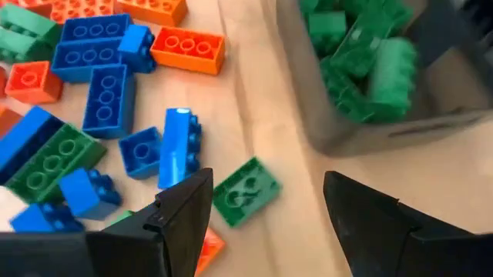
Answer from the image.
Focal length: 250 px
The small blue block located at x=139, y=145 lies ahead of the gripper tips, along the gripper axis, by 8.9 cm.
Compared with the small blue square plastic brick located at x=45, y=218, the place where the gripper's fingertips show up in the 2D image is higher.
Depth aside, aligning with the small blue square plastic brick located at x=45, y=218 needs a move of 15.2 cm left and 5.4 cm down.
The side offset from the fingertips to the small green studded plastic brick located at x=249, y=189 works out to 1.0 cm left.
